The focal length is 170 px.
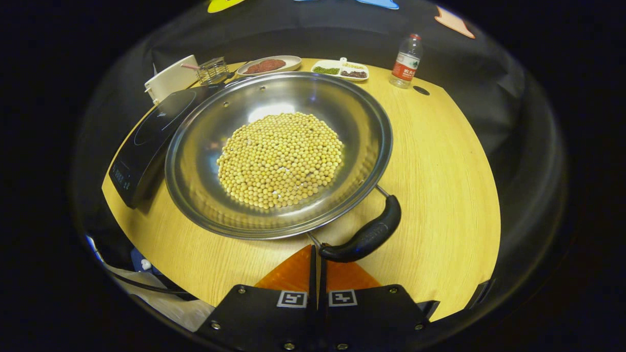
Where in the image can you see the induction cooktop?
[146,139]

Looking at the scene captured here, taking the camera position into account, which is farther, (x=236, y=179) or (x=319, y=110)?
(x=319, y=110)

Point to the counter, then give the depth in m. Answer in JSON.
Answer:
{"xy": [438, 160], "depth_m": 0.229}

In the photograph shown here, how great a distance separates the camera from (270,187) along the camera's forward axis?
0.617ft

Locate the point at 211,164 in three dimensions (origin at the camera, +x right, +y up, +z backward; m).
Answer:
(-0.143, 0.019, -0.201)

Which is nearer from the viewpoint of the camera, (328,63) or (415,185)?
(415,185)

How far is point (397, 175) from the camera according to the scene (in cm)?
21.4

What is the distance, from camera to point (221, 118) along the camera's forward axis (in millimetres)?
224

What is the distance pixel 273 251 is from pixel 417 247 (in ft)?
0.57

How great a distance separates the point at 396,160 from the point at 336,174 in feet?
0.37

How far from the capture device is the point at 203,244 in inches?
6.32

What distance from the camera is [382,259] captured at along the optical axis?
0.501ft

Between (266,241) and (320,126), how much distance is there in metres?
0.19

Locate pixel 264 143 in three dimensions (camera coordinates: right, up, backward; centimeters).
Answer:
(-6.8, 5.2, -22.2)

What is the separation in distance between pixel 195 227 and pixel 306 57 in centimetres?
67.7

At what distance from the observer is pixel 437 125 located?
27.9 cm

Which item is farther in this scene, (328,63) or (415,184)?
(328,63)

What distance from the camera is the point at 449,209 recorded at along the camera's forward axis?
17.8 centimetres

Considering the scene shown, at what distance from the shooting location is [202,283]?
0.428 feet
